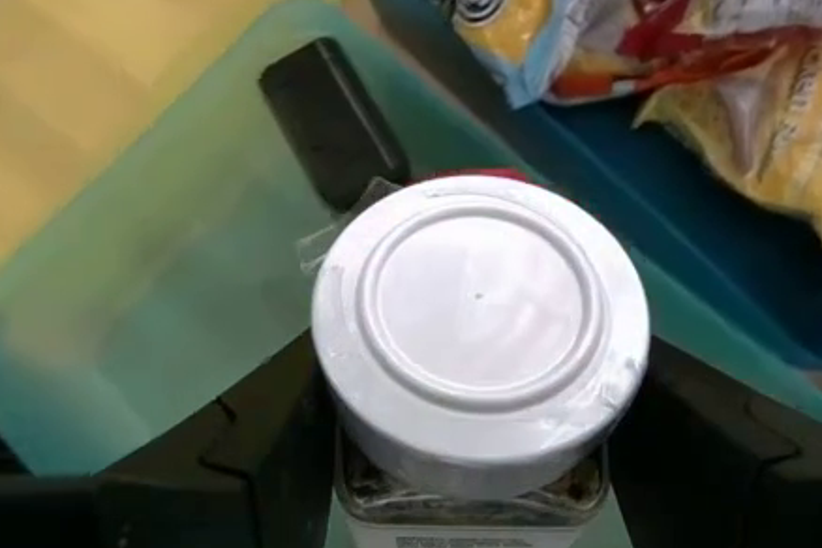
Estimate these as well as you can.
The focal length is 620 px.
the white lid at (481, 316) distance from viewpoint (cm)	7.7
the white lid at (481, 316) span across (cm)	4.3
